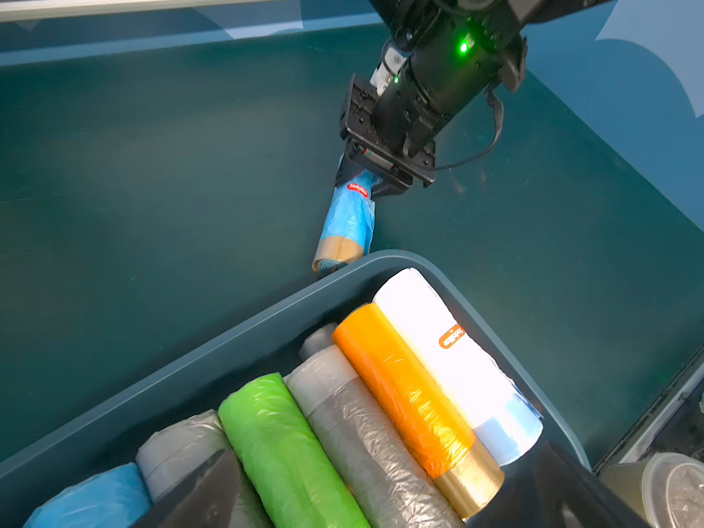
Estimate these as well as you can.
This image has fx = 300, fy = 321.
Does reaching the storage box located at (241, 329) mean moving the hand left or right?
Left.

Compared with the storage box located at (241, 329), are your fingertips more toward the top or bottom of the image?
Bottom.

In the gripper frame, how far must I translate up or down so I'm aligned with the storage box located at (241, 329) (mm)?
34 mm down.

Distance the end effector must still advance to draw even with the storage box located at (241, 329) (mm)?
Approximately 110 mm.

